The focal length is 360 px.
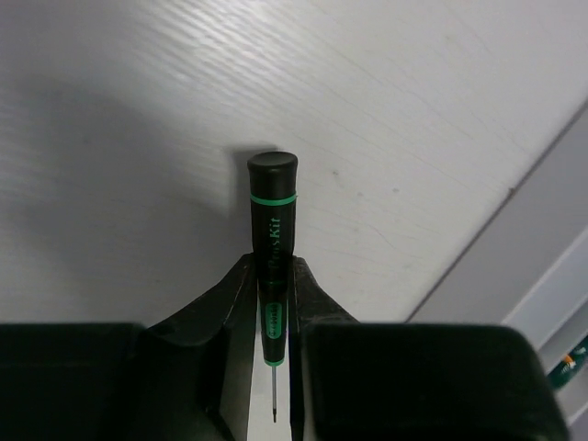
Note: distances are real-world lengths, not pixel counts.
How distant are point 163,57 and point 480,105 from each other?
141 millimetres

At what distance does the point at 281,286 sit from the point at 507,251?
0.471 feet

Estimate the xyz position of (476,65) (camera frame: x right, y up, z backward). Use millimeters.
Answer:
(82, 69, -155)

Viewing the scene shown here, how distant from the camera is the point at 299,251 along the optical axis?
16.7cm

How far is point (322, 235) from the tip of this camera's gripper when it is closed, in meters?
0.030

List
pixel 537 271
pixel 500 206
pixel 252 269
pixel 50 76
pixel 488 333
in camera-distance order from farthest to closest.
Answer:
pixel 500 206 > pixel 537 271 > pixel 252 269 > pixel 50 76 > pixel 488 333

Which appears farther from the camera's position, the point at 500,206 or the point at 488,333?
the point at 500,206

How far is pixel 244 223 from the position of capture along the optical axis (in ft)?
0.482

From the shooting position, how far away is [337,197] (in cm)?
16.0

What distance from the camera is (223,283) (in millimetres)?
110

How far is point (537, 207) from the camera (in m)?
0.200

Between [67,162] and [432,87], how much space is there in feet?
0.461

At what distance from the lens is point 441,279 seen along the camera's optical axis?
22.5 centimetres

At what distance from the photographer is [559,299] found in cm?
24.4

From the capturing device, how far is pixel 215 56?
112 millimetres

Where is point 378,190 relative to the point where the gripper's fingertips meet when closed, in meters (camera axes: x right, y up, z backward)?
(0.048, 0.032, -0.018)

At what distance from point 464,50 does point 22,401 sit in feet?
0.577

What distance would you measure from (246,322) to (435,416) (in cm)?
7.8

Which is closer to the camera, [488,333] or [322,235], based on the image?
[488,333]

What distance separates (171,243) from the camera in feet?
0.452

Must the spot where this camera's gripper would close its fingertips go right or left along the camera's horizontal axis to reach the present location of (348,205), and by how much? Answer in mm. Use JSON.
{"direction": "right", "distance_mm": 33}

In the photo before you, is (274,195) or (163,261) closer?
(274,195)

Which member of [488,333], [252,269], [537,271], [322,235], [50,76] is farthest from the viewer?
[537,271]

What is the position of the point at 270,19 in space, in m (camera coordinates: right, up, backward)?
(-0.005, 0.065, -0.113)

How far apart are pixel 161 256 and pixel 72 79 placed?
6.7 cm

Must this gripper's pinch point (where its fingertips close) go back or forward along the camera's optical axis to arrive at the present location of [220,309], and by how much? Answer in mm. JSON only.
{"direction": "back", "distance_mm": 60}

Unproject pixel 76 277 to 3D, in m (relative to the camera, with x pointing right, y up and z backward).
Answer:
(-0.076, -0.019, -0.129)
